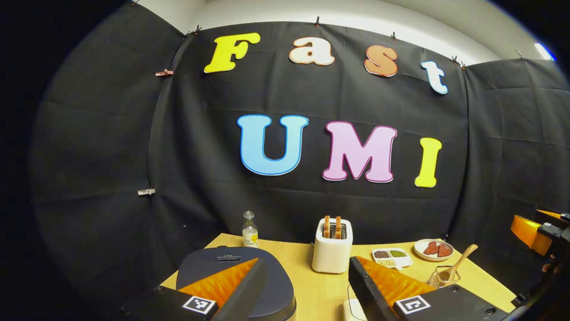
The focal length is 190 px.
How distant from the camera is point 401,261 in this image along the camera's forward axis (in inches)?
20.87

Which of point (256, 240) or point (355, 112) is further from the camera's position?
point (355, 112)

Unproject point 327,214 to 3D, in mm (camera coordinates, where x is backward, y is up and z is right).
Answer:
(-834, -286, 195)

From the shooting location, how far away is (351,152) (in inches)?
32.78

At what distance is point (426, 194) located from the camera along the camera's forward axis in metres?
0.773

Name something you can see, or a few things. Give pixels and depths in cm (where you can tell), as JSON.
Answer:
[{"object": "wire chopstick holder", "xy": [442, 277]}, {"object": "wooden spoon", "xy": [460, 259]}, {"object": "white toaster", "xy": [332, 248], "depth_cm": 52.4}, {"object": "rice cooker", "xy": [274, 290]}, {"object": "small bottle", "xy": [249, 230], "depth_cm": 69.6}]

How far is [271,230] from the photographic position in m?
0.856

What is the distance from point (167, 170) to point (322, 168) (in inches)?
32.37

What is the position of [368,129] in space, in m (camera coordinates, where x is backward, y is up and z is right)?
(-0.825, 0.173, 0.395)

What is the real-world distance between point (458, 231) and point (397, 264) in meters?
0.489

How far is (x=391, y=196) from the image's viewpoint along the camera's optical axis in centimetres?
79.9

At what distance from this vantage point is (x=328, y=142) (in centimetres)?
85.0

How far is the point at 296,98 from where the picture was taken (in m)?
0.870

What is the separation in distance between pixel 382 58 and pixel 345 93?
0.373 metres

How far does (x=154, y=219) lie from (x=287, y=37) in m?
1.379

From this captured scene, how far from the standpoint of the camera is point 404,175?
79.5 cm

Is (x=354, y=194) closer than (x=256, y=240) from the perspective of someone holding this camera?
No

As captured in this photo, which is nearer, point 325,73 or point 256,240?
point 256,240
